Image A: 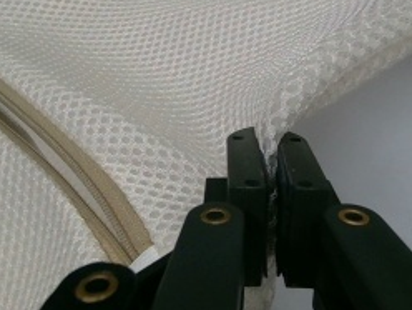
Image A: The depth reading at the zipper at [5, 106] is 187 mm.
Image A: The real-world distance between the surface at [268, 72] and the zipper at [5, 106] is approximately 132 mm.
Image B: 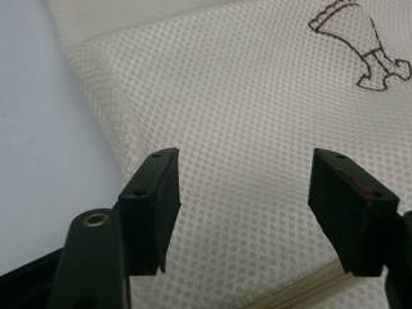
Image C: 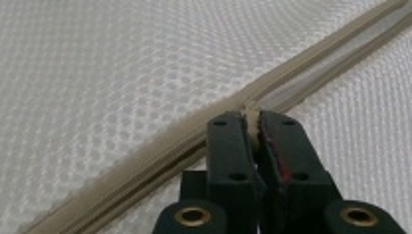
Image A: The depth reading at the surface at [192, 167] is 126 mm.
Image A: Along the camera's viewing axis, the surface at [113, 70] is 203 mm out.
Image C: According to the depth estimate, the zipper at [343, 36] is 199 mm from the camera.
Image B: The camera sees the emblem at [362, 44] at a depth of 198 mm.
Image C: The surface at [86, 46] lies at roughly 189 mm from the camera.
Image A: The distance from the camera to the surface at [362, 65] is 120 mm.
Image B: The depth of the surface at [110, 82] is 177 mm.
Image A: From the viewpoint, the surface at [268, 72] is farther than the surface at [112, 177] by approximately 44 mm.
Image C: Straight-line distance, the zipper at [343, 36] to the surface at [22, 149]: 145 mm.
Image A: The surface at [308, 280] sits 77 mm from the camera.
